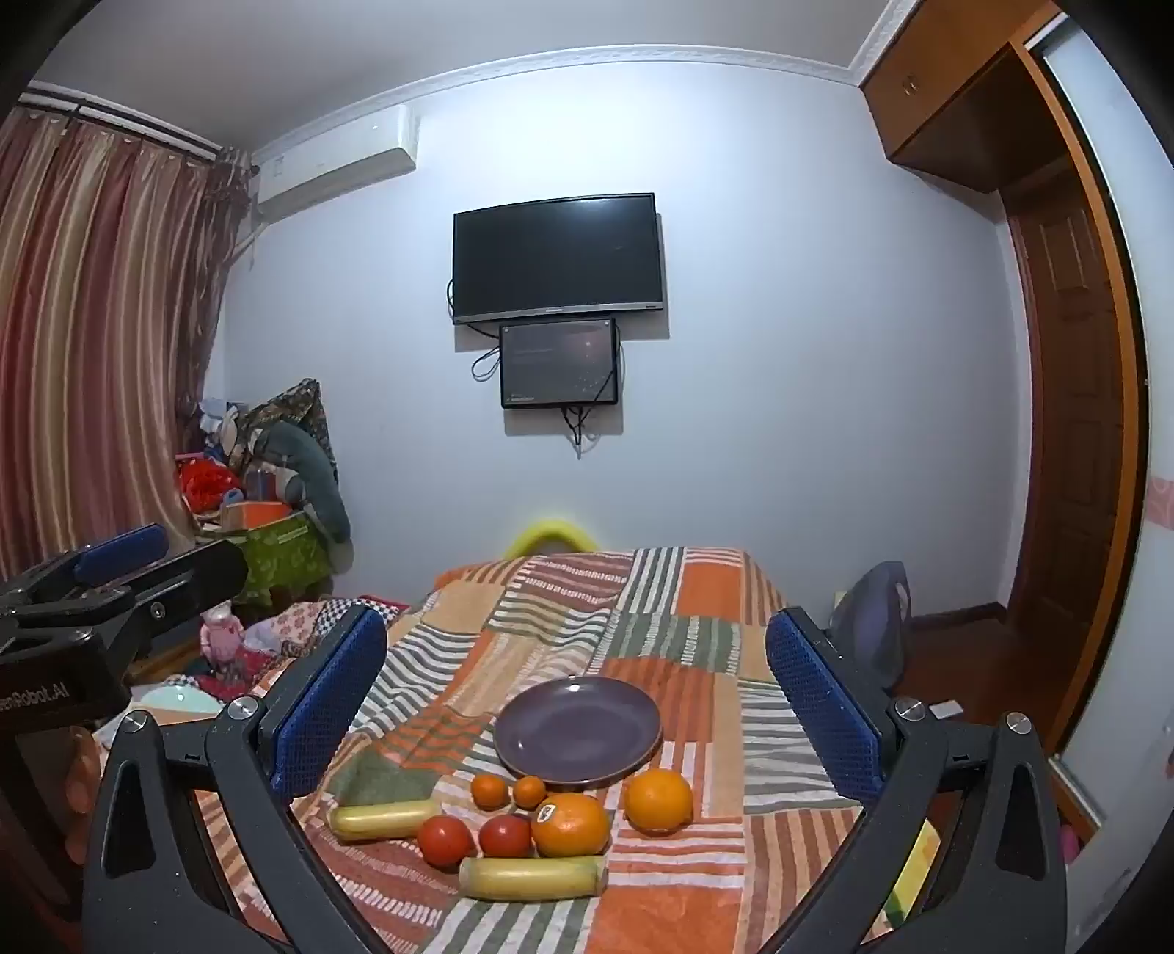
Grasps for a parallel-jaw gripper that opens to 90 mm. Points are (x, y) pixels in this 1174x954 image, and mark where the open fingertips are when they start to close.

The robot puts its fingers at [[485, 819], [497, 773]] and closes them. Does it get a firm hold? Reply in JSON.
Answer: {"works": true}

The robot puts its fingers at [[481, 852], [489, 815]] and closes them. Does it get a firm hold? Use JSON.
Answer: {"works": false, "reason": "misses"}

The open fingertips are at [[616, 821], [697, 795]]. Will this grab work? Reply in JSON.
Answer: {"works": true}

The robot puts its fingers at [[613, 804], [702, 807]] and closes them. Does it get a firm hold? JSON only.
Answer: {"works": true}

